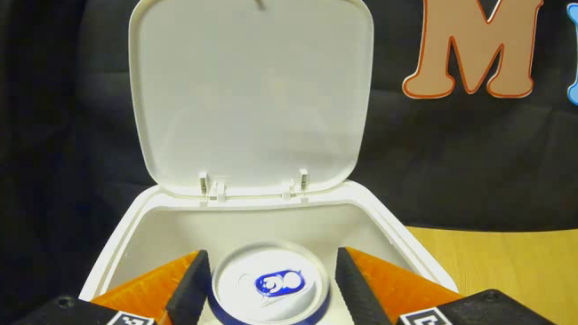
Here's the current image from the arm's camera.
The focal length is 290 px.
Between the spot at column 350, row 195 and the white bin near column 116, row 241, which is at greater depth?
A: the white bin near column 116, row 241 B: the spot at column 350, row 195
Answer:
B
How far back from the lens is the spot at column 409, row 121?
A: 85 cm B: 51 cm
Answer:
B
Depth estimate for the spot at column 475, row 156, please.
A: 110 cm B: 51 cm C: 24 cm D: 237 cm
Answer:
B
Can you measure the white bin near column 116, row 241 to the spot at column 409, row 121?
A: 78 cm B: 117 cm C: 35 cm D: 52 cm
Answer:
D
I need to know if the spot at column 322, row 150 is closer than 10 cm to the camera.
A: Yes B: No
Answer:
B
